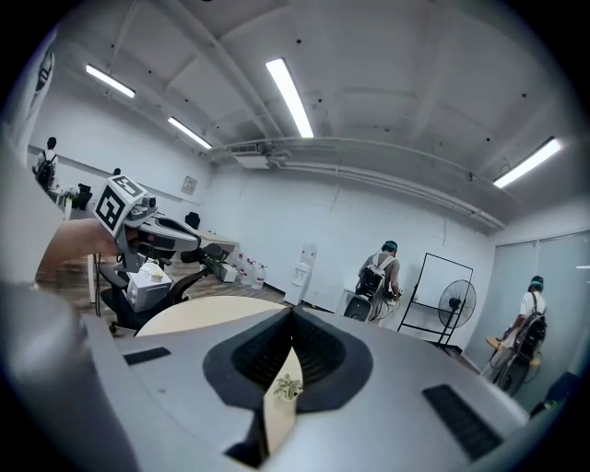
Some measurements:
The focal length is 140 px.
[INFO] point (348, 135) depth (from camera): 2343 mm
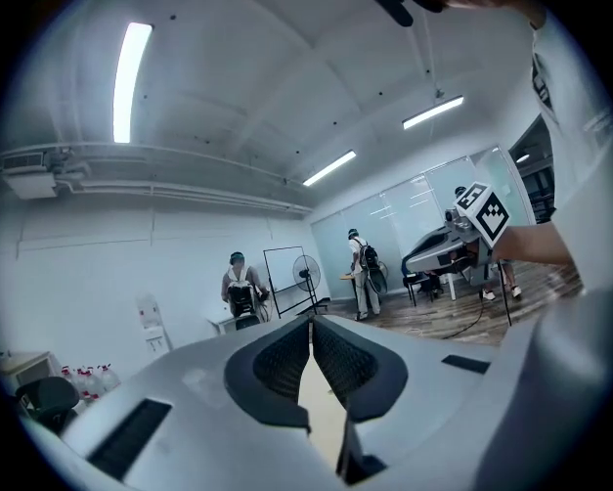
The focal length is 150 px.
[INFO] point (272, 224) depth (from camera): 3540 mm
